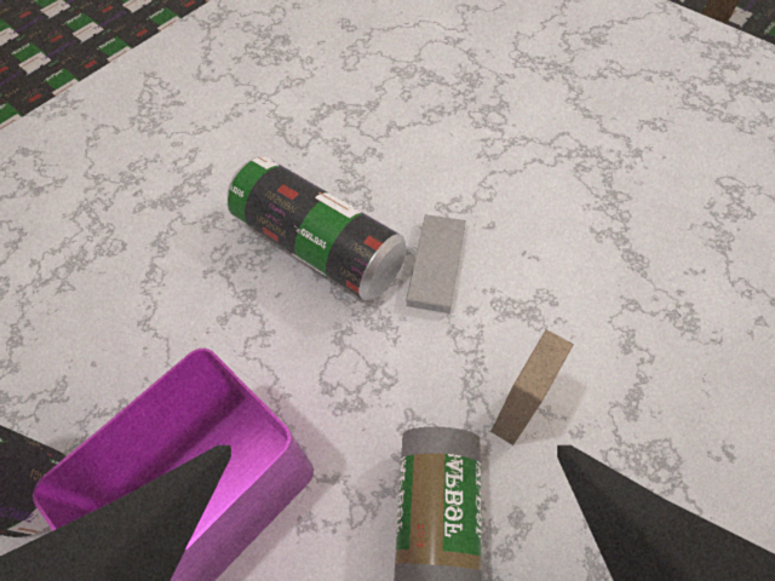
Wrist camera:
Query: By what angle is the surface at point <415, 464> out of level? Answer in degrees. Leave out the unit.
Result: 39
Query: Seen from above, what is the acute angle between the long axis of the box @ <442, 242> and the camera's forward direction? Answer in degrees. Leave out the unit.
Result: 15
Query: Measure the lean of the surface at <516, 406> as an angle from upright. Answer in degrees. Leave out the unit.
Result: 0
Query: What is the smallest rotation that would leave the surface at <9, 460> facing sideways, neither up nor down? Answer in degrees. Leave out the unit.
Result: 0
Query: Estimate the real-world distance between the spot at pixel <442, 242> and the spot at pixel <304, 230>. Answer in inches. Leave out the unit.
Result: 4
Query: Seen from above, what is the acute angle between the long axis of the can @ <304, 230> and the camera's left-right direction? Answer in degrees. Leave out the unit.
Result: 36
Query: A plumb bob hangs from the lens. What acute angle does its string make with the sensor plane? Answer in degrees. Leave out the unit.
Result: 60
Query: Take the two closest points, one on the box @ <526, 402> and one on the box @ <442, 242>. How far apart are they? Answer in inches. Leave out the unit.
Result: 3
